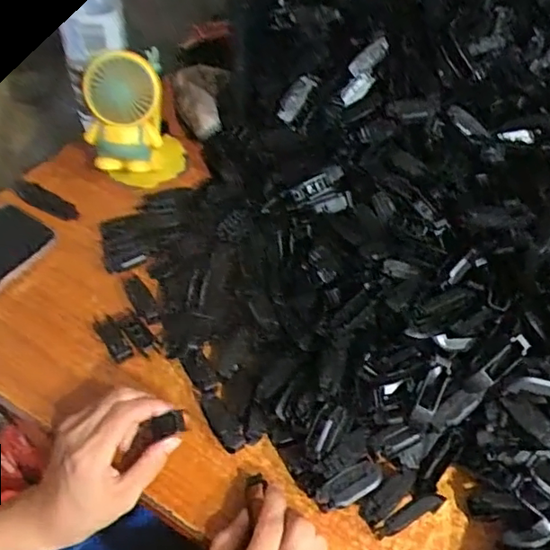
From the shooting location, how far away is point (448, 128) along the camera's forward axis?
0.522 metres

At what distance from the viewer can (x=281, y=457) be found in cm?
43.8

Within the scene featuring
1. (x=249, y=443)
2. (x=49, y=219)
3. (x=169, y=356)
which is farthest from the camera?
(x=49, y=219)

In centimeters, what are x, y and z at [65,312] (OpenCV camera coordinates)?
(-18.9, 3.4, 51.5)

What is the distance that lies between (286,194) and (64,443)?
0.915ft

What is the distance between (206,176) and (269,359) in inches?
9.67

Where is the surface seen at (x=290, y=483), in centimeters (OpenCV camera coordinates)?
(1.2, 15.6, 42.9)

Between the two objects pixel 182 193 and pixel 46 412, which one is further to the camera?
pixel 182 193

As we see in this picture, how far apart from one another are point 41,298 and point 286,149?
0.906 feet

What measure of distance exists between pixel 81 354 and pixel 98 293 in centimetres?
6.7

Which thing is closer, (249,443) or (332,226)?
(249,443)

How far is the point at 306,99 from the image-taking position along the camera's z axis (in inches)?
21.21

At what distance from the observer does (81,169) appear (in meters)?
0.639

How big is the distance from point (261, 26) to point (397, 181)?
0.245 m

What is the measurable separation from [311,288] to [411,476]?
16.5cm

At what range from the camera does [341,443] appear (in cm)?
41.0

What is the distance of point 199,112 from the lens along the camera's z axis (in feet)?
2.095

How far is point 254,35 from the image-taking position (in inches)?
24.72

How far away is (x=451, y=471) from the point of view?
436 mm

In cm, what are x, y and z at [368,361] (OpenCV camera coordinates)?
(7.0, 6.5, 42.5)

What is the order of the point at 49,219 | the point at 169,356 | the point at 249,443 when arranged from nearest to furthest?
the point at 249,443 < the point at 169,356 < the point at 49,219

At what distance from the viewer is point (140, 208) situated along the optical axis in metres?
0.583

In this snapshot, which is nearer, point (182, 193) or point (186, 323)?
point (186, 323)
